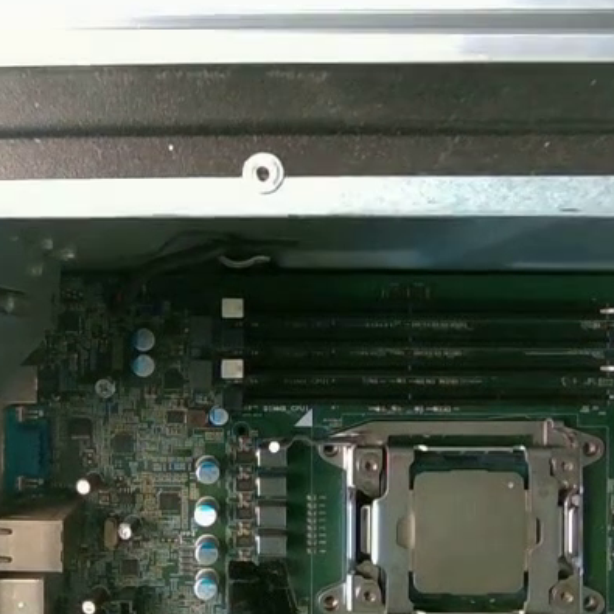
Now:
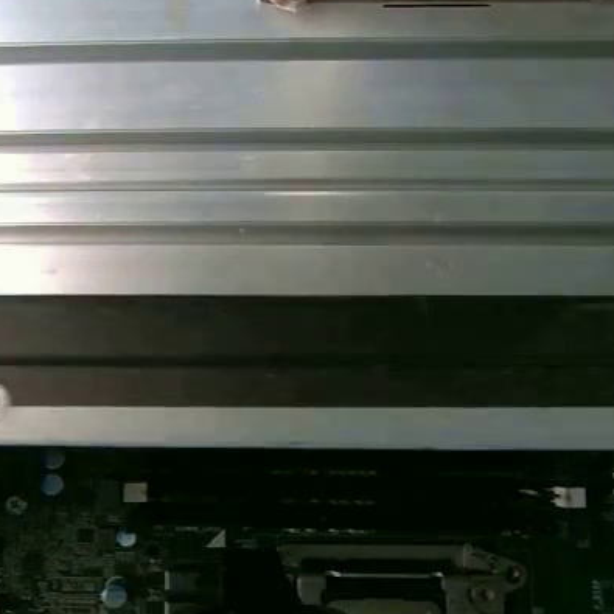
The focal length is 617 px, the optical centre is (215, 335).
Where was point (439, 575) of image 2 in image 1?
[521, 449]
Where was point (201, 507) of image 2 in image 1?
[289, 388]
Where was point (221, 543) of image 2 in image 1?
[308, 422]
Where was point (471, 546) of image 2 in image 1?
[553, 421]
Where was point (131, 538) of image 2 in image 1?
[223, 416]
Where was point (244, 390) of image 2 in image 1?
[522, 159]
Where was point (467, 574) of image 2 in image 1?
[548, 447]
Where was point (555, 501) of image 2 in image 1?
out of view
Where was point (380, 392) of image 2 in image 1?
out of view
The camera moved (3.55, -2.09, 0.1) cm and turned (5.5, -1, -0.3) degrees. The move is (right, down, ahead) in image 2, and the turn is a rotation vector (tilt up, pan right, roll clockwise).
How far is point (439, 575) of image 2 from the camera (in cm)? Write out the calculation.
In image 1: (521, 449)
Lens distortion: small
Without the rotation = (521, 449) rotated by (-5.5, 1, 0.3) degrees = (541, 515)
Shift in x = 541 - 439 = 102 px
Pixels from centre = 541 - 215 = 326 px
Depth = (focal length · move right - pixels from centre · move ahead) / shift = (617 · 3.55 - 326 · 0.1) / 102 = (2190.35 - 32.6) / 102 = 2157.75 / 102 = 21.2 cm
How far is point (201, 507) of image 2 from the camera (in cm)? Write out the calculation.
In image 1: (289, 388)
Lens distortion: small
Without the rotation = (289, 388) rotated by (-5.5, 1, 0.3) degrees = (301, 449)
Shift in x = 301 - 201 = 100 px
Pixels from centre = 301 - 215 = 86 px
Depth = (focal length · move right - pixels from centre · move ahead) / shift = (617 · 3.55 - 86 · 0.1) / 100 = (2190.35 - 8.6) / 100 = 2181.75 / 100 = 21.8 cm
